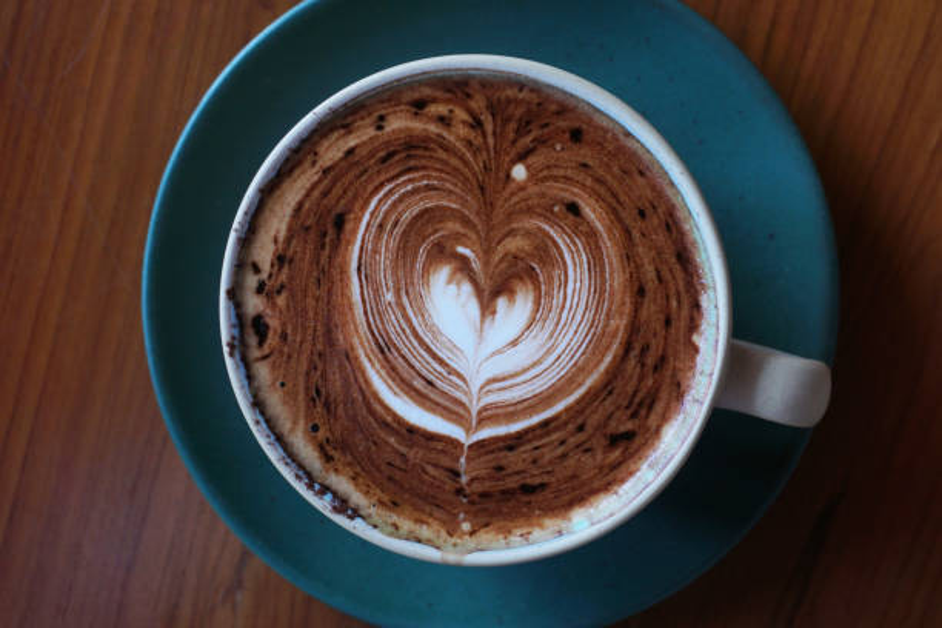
Estimate the mug handle's real width, not how big it looks in the image.

It measures about 0.013 m.

Is the hot coffee's width under 0.2 m?

yep

Tell me the distance between the mug handle at <774, 385> and the hot coffee at <467, 308>.

Roughly 0.063 m in a straight line.

How wide does the hand have to open to take the white ceramic mug?

0.091 m wide.

